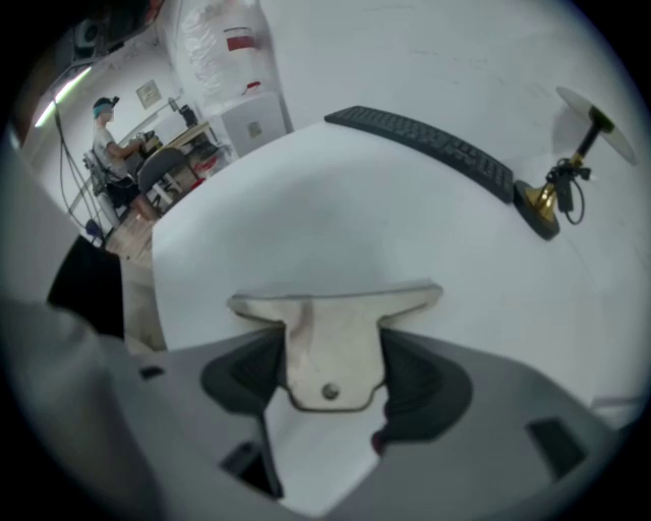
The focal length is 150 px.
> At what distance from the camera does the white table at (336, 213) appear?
16.9 cm.
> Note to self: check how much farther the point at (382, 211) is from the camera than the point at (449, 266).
3.6 cm.
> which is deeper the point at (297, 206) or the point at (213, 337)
The point at (297, 206).
